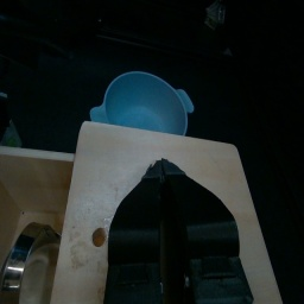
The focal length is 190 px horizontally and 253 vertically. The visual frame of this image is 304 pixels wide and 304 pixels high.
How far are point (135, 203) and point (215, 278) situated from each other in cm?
4.1

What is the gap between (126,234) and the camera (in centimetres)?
7.2

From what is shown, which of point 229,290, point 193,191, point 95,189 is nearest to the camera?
point 229,290

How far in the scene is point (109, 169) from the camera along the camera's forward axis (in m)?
0.15

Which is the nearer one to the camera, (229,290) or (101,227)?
(229,290)

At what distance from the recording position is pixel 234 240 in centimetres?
7.1

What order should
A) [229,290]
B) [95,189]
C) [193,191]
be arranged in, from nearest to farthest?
[229,290] < [193,191] < [95,189]

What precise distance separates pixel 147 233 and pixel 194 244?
0.71 inches

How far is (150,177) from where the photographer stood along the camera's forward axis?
0.11 metres

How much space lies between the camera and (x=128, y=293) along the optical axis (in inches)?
2.57

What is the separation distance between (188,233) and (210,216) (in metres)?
0.01

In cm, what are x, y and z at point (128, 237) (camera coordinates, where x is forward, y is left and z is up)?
(7.2, 0.9, -2.5)

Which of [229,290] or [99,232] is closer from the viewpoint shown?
[229,290]

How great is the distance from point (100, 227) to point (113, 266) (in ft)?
0.20

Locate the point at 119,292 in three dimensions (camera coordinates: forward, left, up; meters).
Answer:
(0.066, 0.012, -0.037)

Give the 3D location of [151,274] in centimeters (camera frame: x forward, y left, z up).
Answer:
(6.9, 0.0, -3.5)

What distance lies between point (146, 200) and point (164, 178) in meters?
0.03

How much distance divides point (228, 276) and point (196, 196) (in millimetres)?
30

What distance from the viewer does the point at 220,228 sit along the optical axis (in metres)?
0.07

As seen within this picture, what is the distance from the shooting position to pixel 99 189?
0.14 metres

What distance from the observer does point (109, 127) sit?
16.7 cm

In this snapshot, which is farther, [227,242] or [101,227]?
[101,227]

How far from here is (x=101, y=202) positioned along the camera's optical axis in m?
0.14
